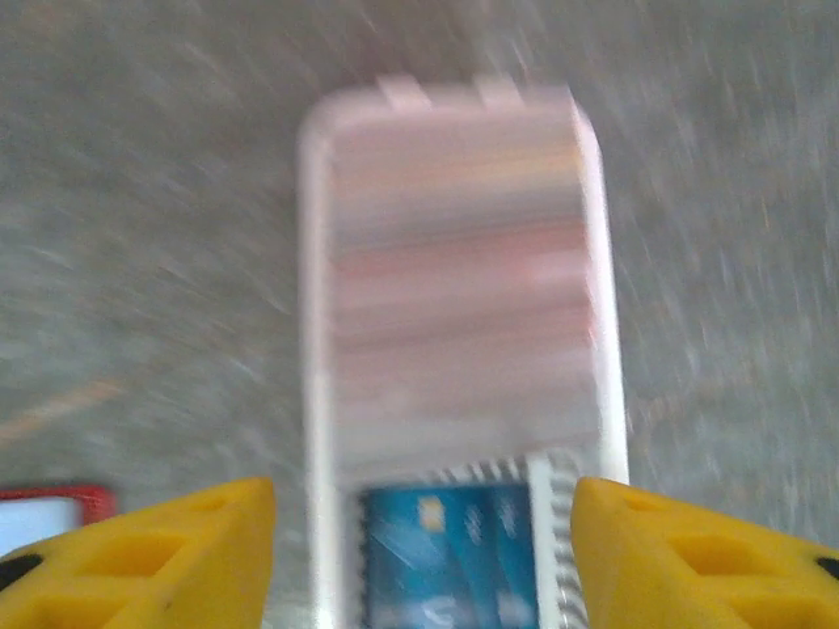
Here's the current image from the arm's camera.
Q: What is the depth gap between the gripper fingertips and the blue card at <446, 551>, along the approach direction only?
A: 75 mm.
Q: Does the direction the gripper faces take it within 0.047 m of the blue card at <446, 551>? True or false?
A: False.
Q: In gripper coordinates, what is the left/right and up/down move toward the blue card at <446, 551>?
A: 8 mm right, 106 mm down.
